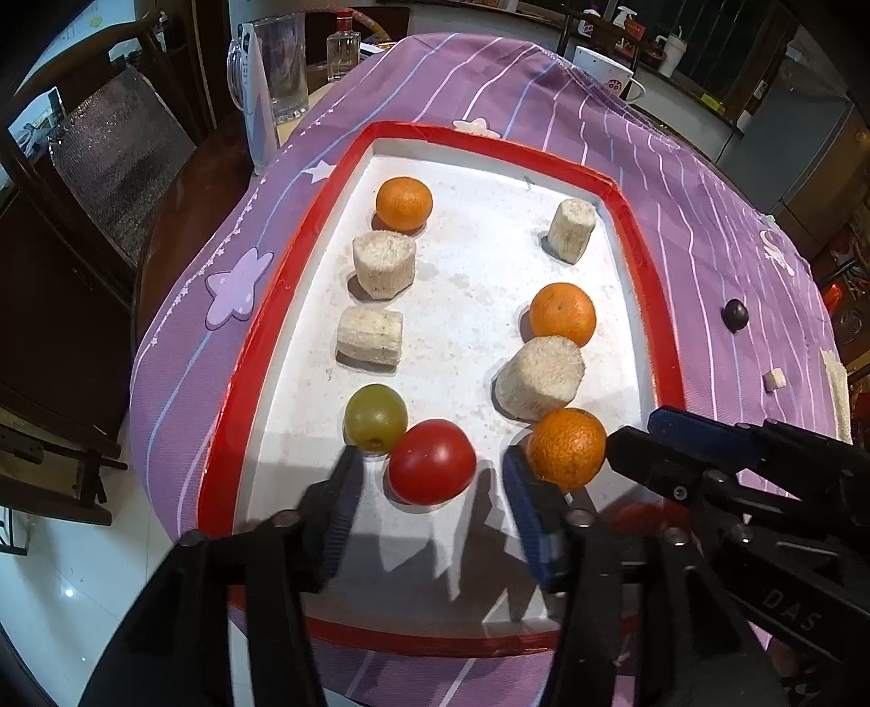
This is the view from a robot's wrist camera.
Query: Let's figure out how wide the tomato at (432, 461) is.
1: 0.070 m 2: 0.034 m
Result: 2
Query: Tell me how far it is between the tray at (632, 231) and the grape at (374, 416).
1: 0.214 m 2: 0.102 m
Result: 1
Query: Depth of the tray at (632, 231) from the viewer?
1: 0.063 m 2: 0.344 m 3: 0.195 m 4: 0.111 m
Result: 3
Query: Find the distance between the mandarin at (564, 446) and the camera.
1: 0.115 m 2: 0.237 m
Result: 1
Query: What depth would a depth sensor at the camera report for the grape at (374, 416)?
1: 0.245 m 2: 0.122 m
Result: 2
